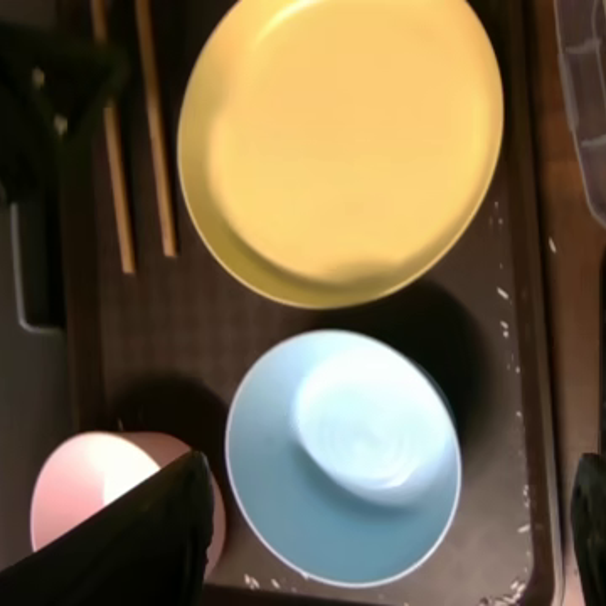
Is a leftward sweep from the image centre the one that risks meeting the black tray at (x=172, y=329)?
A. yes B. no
A
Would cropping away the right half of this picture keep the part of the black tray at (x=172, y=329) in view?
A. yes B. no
A
